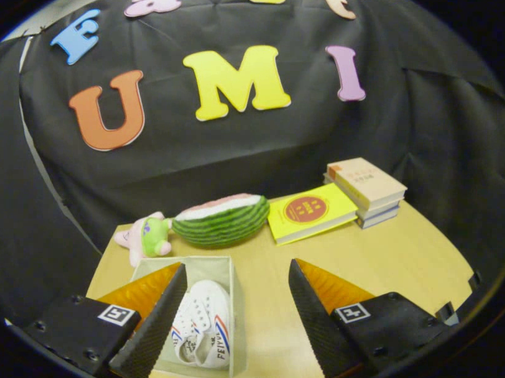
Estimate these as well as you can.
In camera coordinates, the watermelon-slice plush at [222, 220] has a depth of 51 cm.
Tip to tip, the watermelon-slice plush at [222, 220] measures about 27 cm.
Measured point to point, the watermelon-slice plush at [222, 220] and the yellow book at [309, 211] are 27 cm apart.
